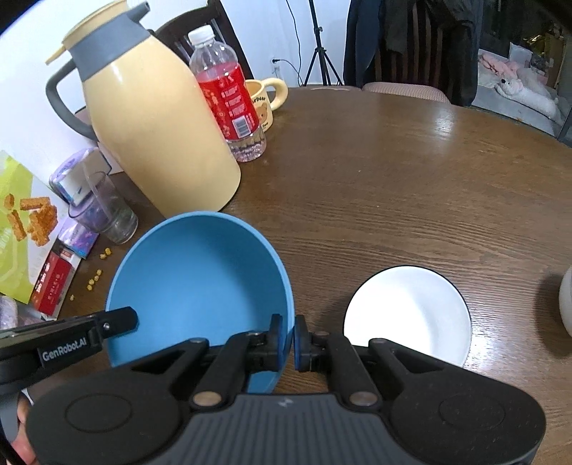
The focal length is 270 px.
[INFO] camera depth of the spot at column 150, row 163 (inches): 10.1
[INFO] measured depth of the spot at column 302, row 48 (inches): 45.2
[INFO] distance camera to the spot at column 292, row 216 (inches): 13.1
